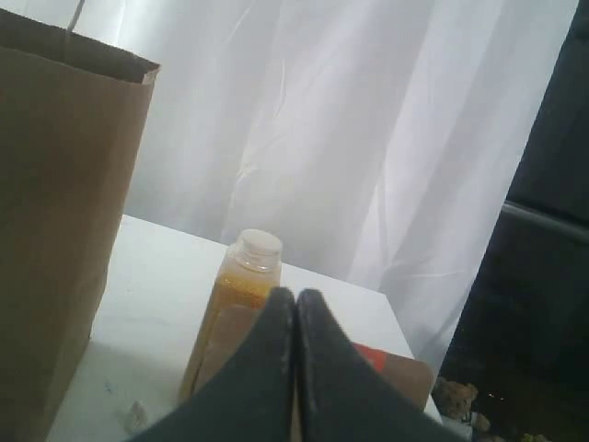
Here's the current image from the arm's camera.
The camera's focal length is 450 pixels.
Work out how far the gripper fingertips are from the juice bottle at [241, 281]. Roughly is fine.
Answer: 25 centimetres
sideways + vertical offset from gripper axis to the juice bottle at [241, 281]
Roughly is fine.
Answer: 4 centimetres to the left; 12 centimetres down
